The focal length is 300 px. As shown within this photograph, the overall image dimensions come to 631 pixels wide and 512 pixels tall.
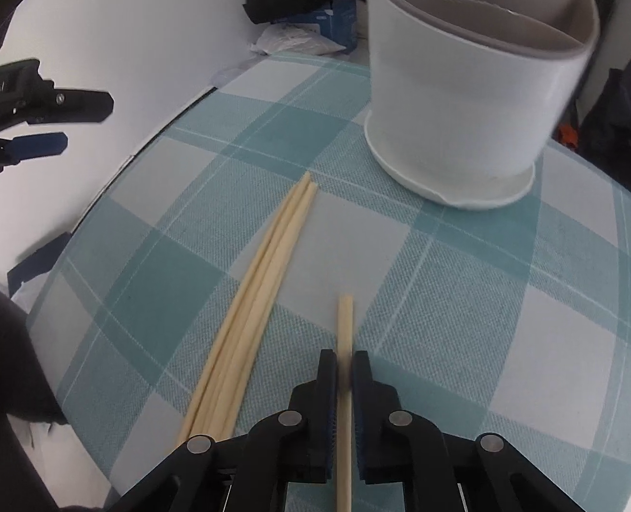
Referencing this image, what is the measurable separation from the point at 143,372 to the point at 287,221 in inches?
4.55

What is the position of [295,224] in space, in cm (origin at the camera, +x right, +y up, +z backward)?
(-1.1, 1.7, -16.2)

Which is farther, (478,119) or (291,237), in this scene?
(291,237)

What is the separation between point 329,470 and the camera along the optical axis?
0.197ft

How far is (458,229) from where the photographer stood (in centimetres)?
15.0

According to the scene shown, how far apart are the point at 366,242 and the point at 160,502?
141 millimetres

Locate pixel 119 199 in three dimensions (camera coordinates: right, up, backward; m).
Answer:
(-0.157, 0.048, -0.196)

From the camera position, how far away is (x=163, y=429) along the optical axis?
0.115 metres

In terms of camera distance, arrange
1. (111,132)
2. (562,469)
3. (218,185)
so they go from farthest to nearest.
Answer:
(111,132) > (218,185) > (562,469)

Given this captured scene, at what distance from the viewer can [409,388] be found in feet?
0.374

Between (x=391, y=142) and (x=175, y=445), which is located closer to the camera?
(x=175, y=445)

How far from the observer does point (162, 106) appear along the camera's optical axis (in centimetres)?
82.0

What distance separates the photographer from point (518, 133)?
0.101 metres

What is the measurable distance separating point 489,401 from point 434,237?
89 millimetres

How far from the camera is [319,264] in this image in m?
0.149

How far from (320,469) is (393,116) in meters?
0.147

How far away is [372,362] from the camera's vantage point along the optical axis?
0.122m

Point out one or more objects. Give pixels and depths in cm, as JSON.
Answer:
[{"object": "checked tablecloth", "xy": [502, 324], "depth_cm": 12.1}, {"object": "single chopstick", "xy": [345, 329], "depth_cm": 13.1}]
